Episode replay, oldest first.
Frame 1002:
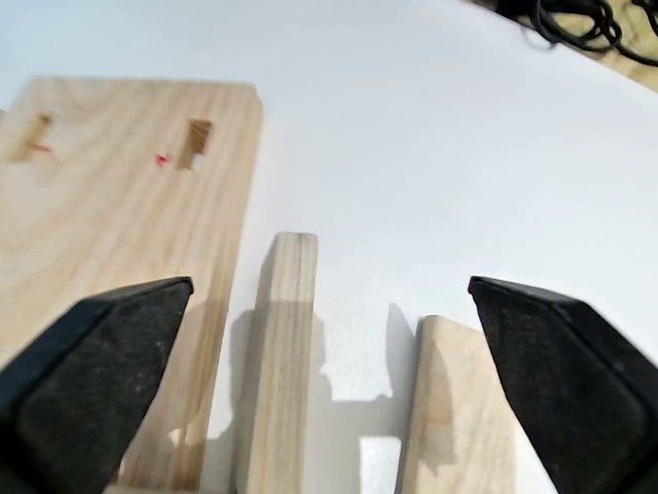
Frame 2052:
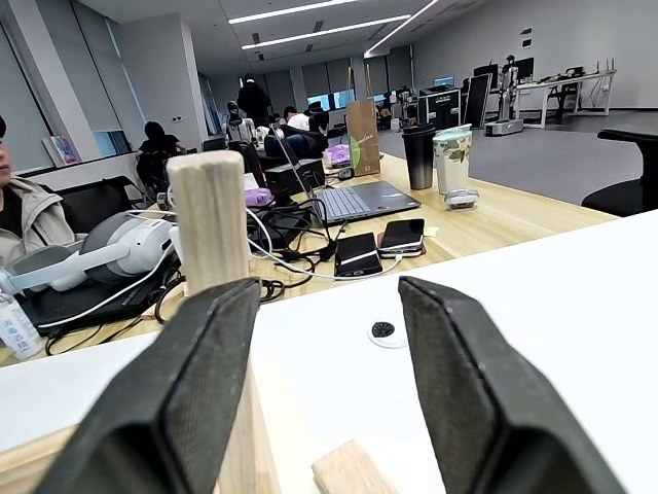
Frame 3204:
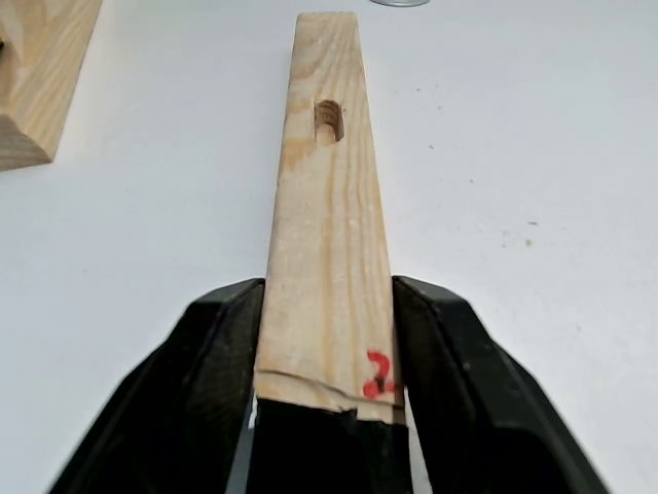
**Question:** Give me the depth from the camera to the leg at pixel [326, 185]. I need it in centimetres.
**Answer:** 11 cm

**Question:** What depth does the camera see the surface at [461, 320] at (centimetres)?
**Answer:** 7 cm

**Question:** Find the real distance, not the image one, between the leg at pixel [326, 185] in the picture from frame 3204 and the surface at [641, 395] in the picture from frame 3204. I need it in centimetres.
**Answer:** 12 cm

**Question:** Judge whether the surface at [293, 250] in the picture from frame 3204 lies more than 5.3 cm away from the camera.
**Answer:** yep

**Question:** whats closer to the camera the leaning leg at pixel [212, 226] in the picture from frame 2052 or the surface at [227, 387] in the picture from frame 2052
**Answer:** the surface at [227, 387] in the picture from frame 2052

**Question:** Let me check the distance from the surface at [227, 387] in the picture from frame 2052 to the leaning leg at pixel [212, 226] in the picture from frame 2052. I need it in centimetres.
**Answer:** 5 cm

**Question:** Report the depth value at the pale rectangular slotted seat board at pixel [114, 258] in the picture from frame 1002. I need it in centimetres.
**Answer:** 13 cm

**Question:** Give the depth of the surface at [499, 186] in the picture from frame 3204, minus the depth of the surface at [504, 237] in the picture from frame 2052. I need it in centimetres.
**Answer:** -40 cm

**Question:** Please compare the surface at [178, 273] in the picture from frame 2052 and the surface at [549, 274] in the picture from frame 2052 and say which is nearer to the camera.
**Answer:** the surface at [549, 274] in the picture from frame 2052

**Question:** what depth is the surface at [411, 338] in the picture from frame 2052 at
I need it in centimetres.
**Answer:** 9 cm

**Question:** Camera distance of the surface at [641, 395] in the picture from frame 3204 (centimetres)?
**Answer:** 10 cm

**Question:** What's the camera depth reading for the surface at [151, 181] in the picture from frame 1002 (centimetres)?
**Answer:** 15 cm

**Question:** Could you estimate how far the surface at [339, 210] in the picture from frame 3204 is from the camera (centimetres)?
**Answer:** 10 cm

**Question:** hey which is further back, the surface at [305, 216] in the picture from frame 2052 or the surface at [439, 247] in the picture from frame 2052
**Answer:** the surface at [305, 216] in the picture from frame 2052

